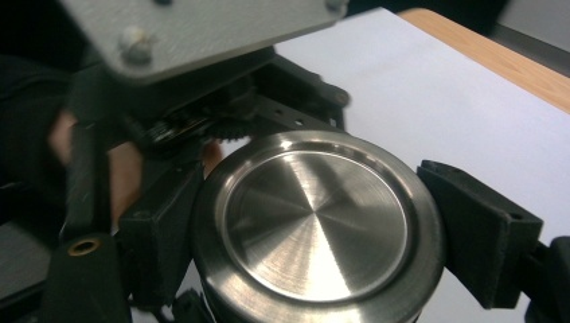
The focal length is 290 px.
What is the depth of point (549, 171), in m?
0.286
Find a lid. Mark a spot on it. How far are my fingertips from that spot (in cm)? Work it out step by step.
Where the fingertips would meet: pixel (307, 178), depth ≈ 11.2 cm
Lid: pixel (315, 221), depth ≈ 7.6 cm
Ahead = object depth - fingertip depth = 7.6 - 11.2 = -3.6 cm
Right of the fingertips ≈ -0.1 cm
Down from the fingertips ≈ 0.9 cm
Total distance = sqrt(ahead^2 + right^2 + down^2) = sqrt((-3.6)^2 + (-0.1)^2 + 0.9^2) = 3.7 cm
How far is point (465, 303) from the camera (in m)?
0.217
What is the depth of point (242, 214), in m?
0.077
